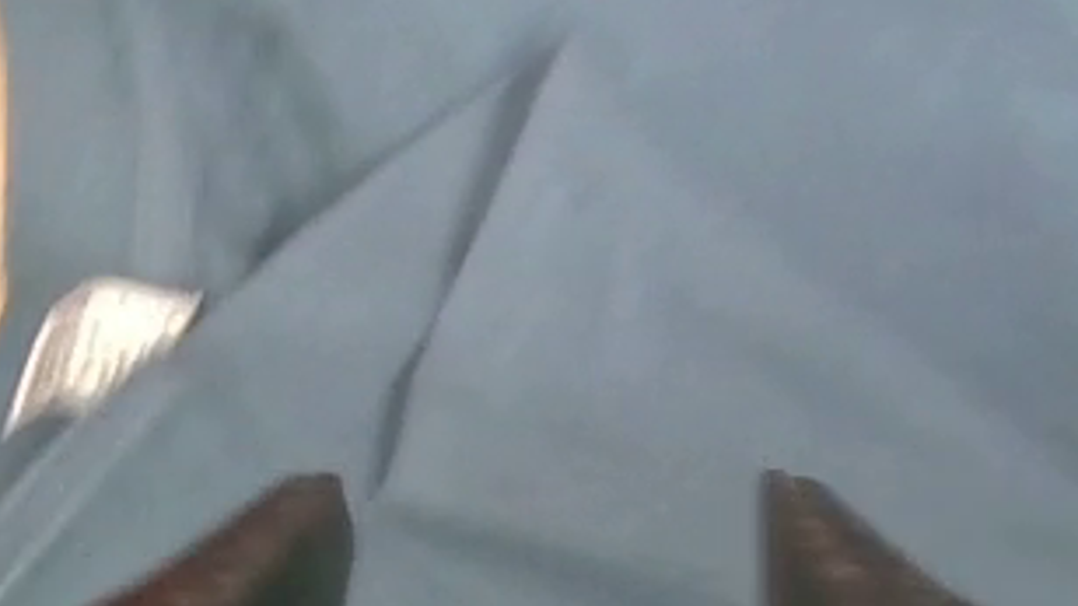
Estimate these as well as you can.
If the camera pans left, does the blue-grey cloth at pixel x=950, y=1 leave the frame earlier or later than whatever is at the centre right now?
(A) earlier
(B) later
(A)
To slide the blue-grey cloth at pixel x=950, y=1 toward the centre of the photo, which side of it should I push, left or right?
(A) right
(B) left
(A)
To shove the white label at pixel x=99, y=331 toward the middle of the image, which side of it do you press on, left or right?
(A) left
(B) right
(A)
